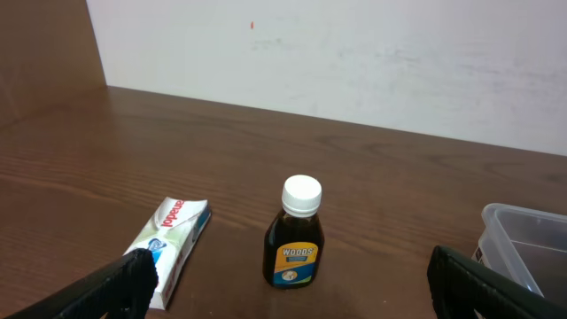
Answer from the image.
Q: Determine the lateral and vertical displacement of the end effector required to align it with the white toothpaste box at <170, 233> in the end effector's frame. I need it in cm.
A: left: 11.0 centimetres, down: 11.0 centimetres
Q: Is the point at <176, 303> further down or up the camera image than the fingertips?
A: down
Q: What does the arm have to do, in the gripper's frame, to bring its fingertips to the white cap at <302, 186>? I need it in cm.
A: right: 1.3 centimetres, down: 4.3 centimetres, forward: 11.9 centimetres
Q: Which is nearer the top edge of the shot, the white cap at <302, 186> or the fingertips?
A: the white cap at <302, 186>
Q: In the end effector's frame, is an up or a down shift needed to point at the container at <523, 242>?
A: down
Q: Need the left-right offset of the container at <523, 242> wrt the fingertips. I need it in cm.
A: right: 20.8 centimetres
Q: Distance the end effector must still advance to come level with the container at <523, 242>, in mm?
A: 122 millimetres
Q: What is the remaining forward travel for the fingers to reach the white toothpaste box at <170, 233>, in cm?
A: 14.3 centimetres
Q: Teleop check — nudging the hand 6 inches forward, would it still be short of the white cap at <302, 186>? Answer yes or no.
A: no
